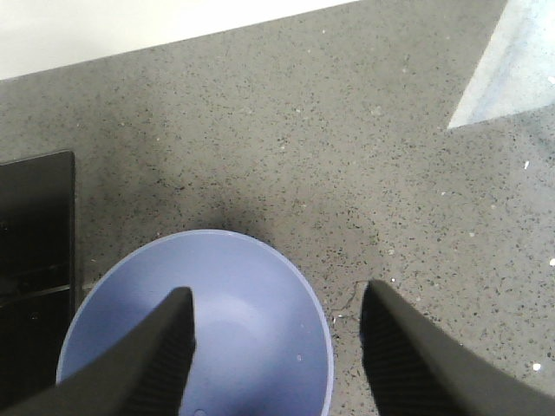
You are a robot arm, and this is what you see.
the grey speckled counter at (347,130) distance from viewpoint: 0.379 m
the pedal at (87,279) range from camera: Not found
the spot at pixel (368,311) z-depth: 0.108 m
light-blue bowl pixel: (252,286)
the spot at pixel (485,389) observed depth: 0.066 m
